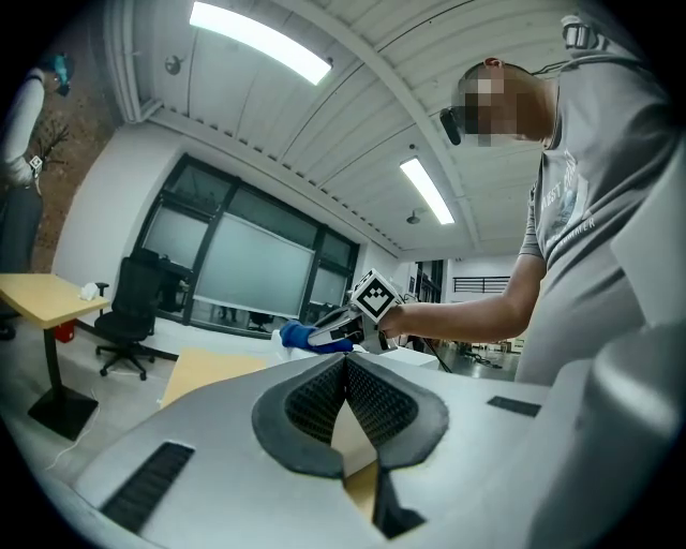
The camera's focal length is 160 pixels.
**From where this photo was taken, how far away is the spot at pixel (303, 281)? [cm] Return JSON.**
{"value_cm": 293.7}

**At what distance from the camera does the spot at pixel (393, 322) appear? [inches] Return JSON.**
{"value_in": 11.5}

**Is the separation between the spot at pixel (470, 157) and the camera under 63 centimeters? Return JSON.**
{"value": false}

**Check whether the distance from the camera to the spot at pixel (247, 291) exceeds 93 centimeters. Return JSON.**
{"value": true}

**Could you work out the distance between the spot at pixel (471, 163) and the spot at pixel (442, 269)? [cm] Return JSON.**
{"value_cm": 611.7}

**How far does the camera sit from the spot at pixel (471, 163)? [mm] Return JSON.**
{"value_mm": 1401}

